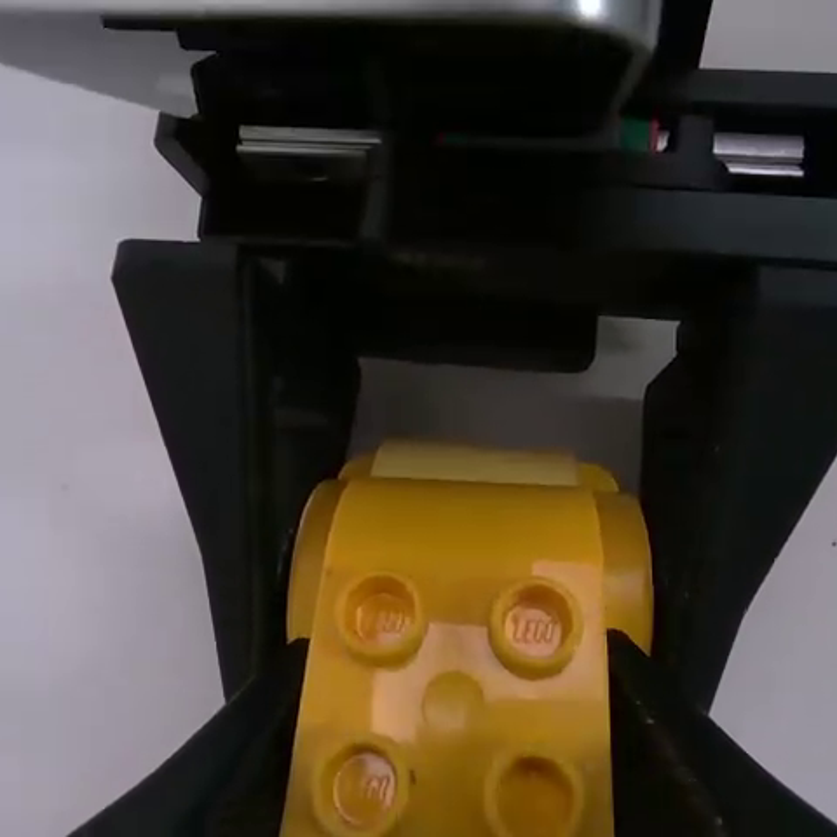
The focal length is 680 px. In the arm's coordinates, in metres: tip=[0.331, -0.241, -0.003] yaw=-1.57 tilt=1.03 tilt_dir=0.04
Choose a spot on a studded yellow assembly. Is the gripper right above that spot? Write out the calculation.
Studded yellow assembly: at (457, 700)
Spot straight below the gripper: (457, 672)
Offset right in the image ≈ 0.001 m
Offset up in the image ≈ -0.007 m
Image right, in the arm's axes = (cos(yaw), sin(yaw)) = (cos(-1.57), sin(-1.57)) = (0.001, -1.000)
Image up, in the arm's axes = (-sin(yaw), cos(yaw)) = (1.000, 0.001)
Move = offset right × image right + offset up × image up = 0.001 × (0.001, -1.000) + (-0.007) × (1.000, 0.001) = (-0.007, -0.001) m
New position = tip + move = (0.331, -0.241) + (-0.007, -0.001) = (0.324, -0.242) m
Length of the move = √((-0.007)² + (-0.001)²) = 0.007 m
Lined up (within 0.02 m)? 0.007 < 0.02, so yes
